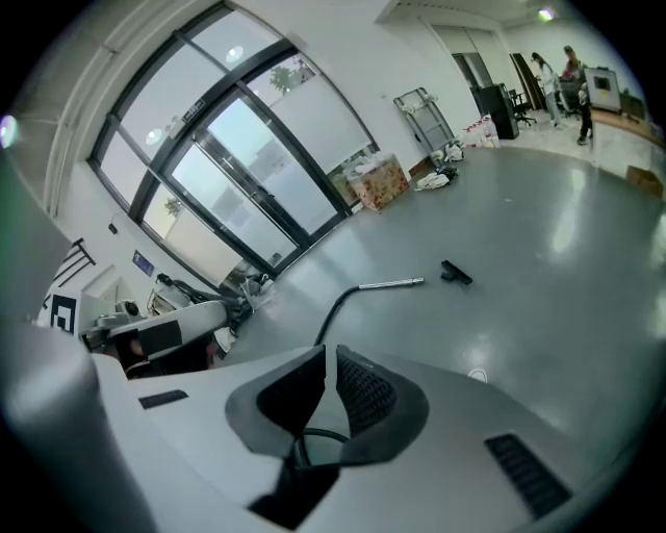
Let me know the depth of pixel (x=277, y=223).
A: 4.33 m B: 1.01 m C: 0.49 m D: 2.09 m
D: 2.09 m
What's the camera's distance to pixel (x=344, y=314)?
A: 1.73 m B: 1.16 m C: 0.79 m D: 2.56 m
B: 1.16 m
What's the 3D distance pixel (x=224, y=204) to pixel (x=356, y=178)?
A: 0.81 m B: 0.38 m C: 1.75 m D: 0.17 m
C: 1.75 m
Quick one: depth of pixel (x=329, y=403)?
A: 0.19 m B: 0.75 m C: 0.38 m
B: 0.75 m
how far away is pixel (x=356, y=178) from the camera in this shot
A: 1.73 m B: 3.00 m
A: 1.73 m
From this vantage point, how far off is pixel (x=273, y=321)?
A: 1.12 m B: 1.70 m C: 0.73 m
B: 1.70 m
